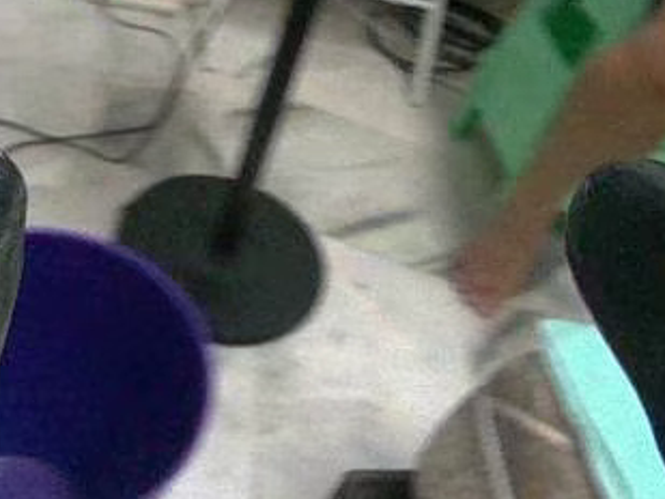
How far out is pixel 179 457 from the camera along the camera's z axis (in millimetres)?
678

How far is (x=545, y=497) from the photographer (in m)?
0.640

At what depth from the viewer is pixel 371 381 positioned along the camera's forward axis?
114.1 centimetres

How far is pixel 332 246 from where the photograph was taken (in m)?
1.285

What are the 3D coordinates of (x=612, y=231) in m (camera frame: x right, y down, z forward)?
(0.030, -0.002, 0.099)

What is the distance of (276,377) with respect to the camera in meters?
1.088

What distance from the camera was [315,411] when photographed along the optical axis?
1075mm

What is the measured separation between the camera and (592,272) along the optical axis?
0.103 metres

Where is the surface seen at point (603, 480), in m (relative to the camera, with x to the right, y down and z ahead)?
(0.173, 0.148, 0.610)

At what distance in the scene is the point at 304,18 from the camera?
932 millimetres

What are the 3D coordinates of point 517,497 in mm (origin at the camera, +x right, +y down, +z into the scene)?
(129, 175, 666)

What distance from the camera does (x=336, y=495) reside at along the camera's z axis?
0.844 m
